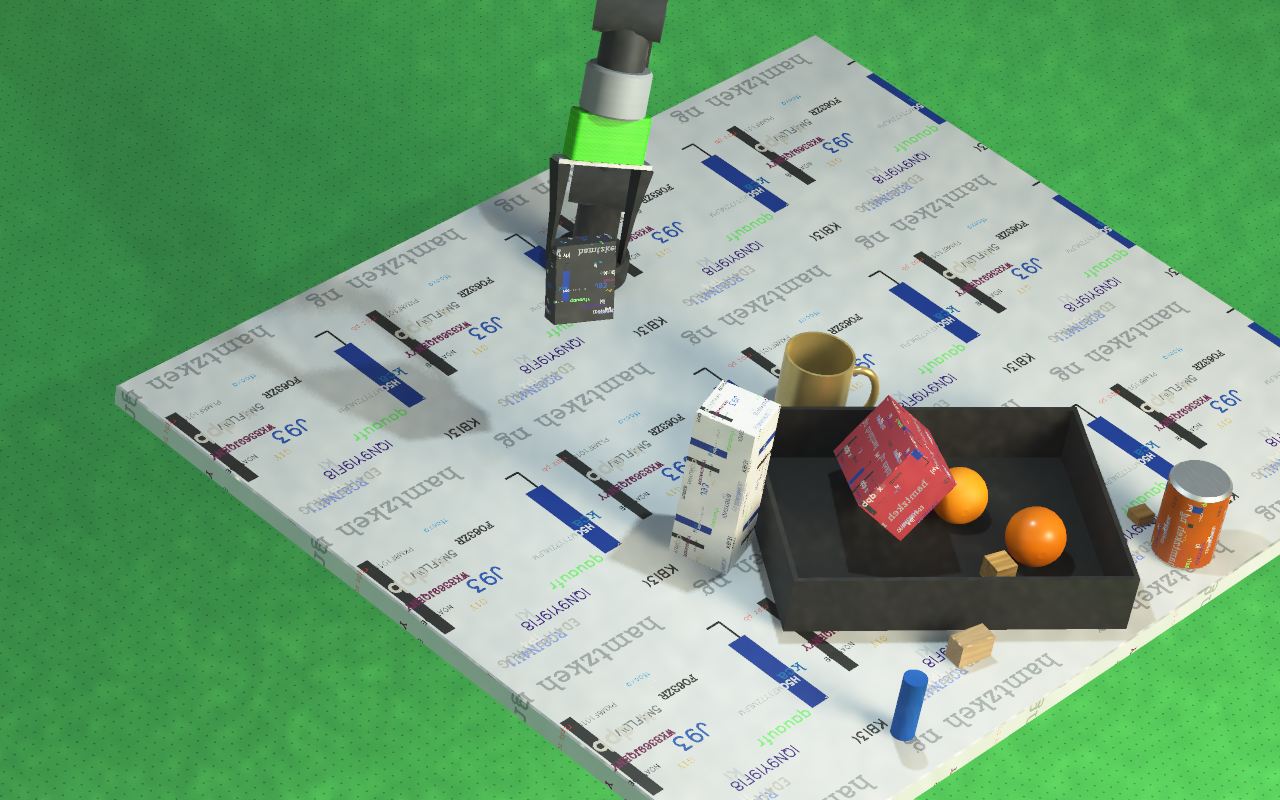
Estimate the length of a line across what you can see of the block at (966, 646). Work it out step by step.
Real size ≈ 5.9 cm
Endpoints: (945, 655), (994, 636)
Apparent size = √((994 − 945)² + (655 − 636)²) = 53 px
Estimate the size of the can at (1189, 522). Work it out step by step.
Real size ≈ 12.6 cm
Endpoints: (1177, 567), (1206, 462)
Apparent size = √((1206 − 1177)² + (567 − 462)²) = 109 px
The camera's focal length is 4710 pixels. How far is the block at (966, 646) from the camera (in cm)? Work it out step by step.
Distance from the camera = focal length × real size / apparent size = 4710 × 5.9 / 53 = 524.3 cm
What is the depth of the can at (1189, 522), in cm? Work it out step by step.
Distance from the camera = focal length × real size / apparent size = 4710 × 12.6 / 109 = 544.5 cm
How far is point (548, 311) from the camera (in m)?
5.262
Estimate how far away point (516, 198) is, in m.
5.775
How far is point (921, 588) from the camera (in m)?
5.219
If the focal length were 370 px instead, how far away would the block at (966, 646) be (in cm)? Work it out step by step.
Distance from the camera = focal length × real size / apparent size = 370 × 5.9 / 53 = 41.2 cm
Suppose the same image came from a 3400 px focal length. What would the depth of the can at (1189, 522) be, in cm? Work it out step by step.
Distance from the camera = focal length × real size / apparent size = 3400 × 12.6 / 109 = 393.0 cm
